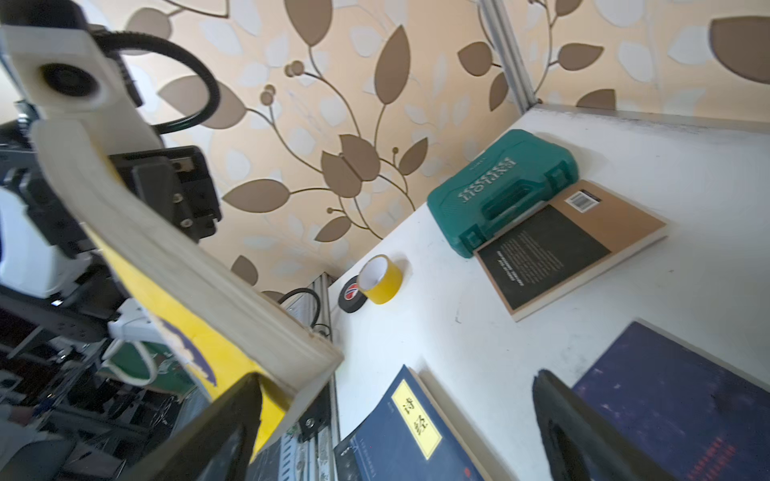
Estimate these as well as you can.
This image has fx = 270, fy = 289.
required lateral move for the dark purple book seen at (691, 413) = right
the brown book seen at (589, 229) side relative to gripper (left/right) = right
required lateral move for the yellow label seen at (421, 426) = right
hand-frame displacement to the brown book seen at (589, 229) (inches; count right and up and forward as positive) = (10.8, -2.9, 11.0)
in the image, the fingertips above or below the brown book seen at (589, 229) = below
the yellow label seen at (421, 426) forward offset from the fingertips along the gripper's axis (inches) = 5.6
